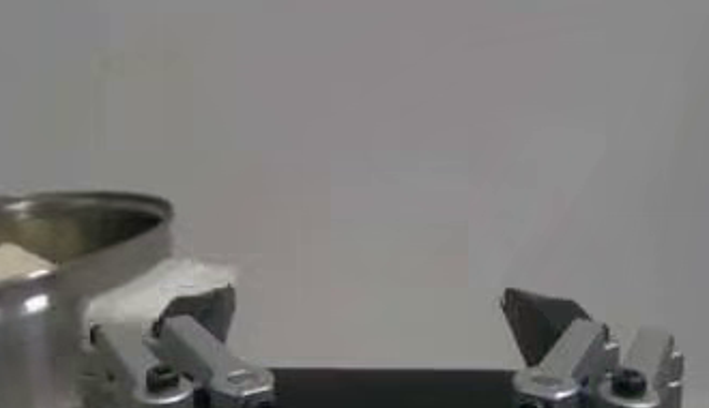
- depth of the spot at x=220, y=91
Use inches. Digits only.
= 26.1
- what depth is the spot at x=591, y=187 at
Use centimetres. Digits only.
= 59.7
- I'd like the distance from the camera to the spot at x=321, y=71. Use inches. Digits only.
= 25.1
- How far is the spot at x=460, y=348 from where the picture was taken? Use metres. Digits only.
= 0.654
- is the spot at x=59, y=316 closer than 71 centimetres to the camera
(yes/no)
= yes
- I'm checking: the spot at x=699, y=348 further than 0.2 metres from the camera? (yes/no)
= yes
